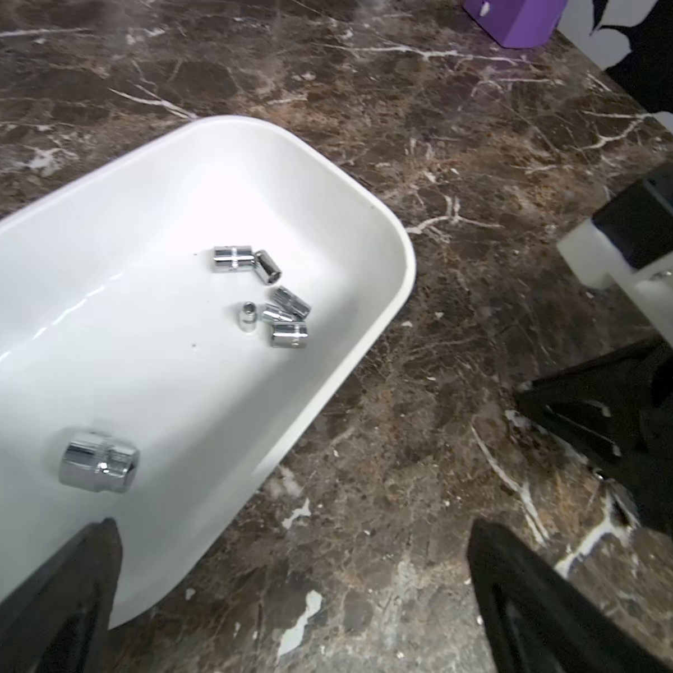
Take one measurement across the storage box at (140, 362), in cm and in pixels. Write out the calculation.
Actual size ≈ 16.4 cm
Opposite edges: (21, 209), (248, 500)
Size in pixels = sqrt((248 - 21)^2 + (500 - 209)^2) = 369 px
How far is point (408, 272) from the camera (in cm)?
20.7
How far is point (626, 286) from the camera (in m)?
0.165
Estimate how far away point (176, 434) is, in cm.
20.7
